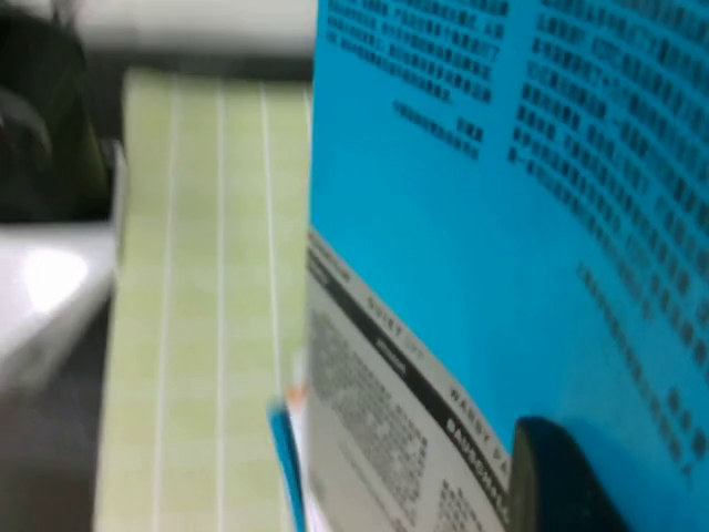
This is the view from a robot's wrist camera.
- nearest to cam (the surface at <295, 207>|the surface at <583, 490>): surface at <583, 490>
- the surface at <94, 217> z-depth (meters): 0.491
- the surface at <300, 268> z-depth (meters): 0.487
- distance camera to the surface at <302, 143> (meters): 0.549
